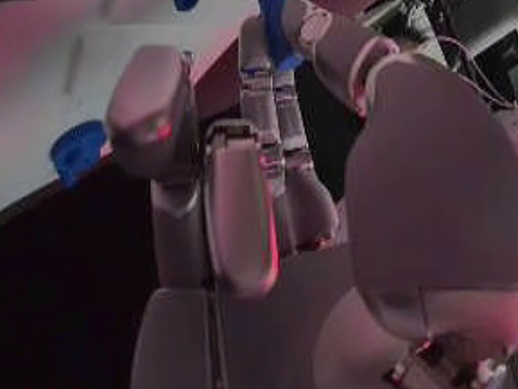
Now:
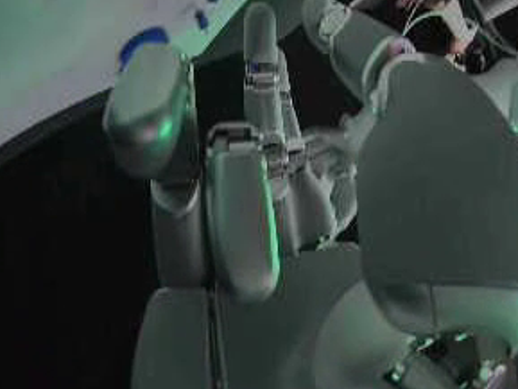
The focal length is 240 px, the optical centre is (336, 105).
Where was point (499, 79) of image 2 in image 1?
hidden
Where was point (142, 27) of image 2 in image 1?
[69, 125]
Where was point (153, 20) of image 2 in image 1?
[81, 116]
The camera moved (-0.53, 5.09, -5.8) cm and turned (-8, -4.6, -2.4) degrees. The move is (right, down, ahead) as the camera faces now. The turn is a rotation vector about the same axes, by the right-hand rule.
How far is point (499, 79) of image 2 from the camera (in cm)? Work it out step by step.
In image 1: hidden, so can't triangulate
Depth by eye: about 39.6 cm
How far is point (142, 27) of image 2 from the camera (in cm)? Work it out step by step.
In image 1: (69, 125)
Lens distortion: too large to triangulate
Depth by eye: about 19.8 cm
